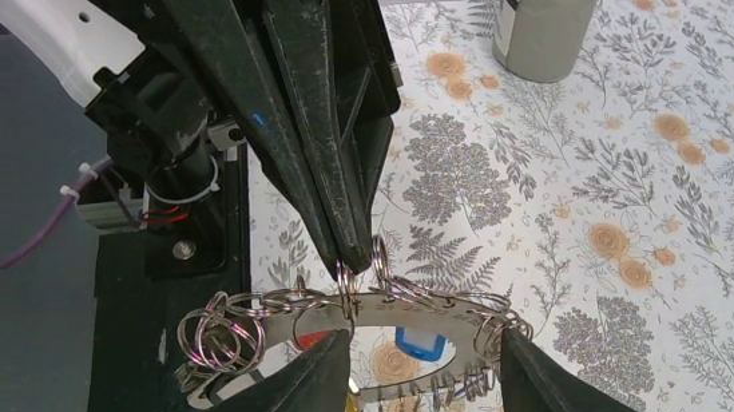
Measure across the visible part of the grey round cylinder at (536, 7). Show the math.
Real span ≈ 9.5 cm
Endpoints: (501, 0), (590, 18)
Span in pixels = √((590 - 501)² + (18 - 0)²) = 91 px
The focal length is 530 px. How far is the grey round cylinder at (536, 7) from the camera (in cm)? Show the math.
Distance = focal length × real span / span in pixels = 530 × 9.5 / 91 = 55.3 cm
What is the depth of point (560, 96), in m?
0.60
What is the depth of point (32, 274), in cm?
45.5
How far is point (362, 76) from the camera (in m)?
0.18
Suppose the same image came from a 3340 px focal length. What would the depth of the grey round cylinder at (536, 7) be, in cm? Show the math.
Distance = focal length × real span / span in pixels = 3340 × 9.5 / 91 = 348.7 cm
